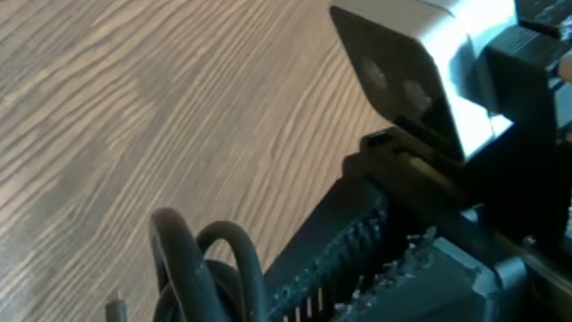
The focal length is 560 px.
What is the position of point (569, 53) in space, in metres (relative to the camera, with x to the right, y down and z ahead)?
(0.056, -0.021, 0.114)

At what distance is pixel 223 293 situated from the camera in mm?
92

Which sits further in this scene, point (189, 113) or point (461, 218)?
point (189, 113)

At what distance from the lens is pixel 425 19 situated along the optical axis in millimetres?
124

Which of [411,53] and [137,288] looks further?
[137,288]

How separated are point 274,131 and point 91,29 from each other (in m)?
0.173

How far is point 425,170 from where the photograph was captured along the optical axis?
0.177 meters

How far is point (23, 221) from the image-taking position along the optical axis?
30.8 centimetres

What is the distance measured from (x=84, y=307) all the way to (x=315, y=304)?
0.666ft

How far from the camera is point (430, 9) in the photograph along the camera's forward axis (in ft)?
0.411

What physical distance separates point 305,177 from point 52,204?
23.4 centimetres

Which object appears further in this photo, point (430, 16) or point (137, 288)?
point (137, 288)

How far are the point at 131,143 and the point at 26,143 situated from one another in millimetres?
72

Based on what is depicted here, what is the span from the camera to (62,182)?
33.3 centimetres

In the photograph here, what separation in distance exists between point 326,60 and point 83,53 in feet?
0.891

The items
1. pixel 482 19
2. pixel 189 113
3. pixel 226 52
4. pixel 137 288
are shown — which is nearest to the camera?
pixel 482 19

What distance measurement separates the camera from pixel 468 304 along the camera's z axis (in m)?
0.138

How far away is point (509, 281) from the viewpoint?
0.141m

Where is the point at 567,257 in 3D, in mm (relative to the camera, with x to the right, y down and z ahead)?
(72, 25, 145)

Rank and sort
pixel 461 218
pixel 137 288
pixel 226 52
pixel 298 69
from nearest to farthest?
1. pixel 461 218
2. pixel 137 288
3. pixel 226 52
4. pixel 298 69

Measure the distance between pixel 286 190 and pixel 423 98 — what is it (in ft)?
1.111

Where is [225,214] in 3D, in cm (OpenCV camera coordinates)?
(-4.6, 4.1, 41.7)

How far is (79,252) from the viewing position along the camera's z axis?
1.067ft
